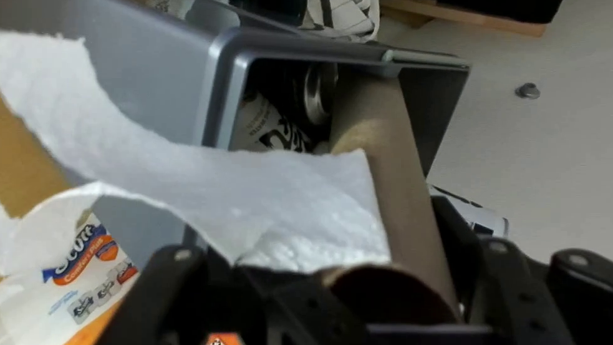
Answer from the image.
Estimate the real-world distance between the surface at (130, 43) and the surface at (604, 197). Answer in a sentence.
The vector from the surface at (130, 43) to the surface at (604, 197) has a length of 43.7 inches.

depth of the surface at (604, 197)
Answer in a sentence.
The distance from the camera to the surface at (604, 197) is 40.8 inches.

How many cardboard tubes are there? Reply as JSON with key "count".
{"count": 1}

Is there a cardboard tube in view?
Yes, there is.

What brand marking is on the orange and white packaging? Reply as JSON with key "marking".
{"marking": "Scott"}

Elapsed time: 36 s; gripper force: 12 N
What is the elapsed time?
The elapsed time is 36 s.

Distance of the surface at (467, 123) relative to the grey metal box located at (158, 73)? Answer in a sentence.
The grey metal box located at (158, 73) and the surface at (467, 123) sit about 46.4 inches from each other.

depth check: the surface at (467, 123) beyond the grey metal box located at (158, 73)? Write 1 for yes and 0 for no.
1

